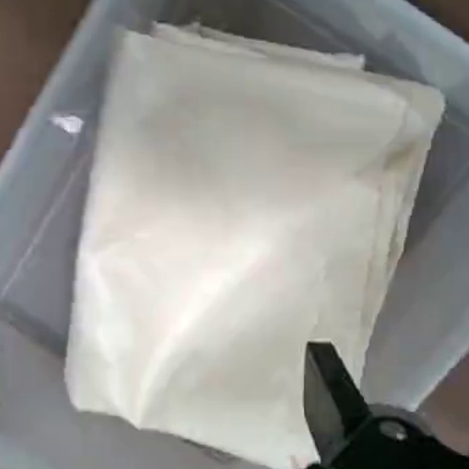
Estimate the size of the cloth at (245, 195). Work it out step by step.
Physical size ≈ 23.7 cm
Edge pixels: (176, 434), (289, 48)
Size in pixels = √((289 − 176)² + (434 − 48)²) = 402 px
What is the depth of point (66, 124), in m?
0.316
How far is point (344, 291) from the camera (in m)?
0.289
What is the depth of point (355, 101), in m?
0.270
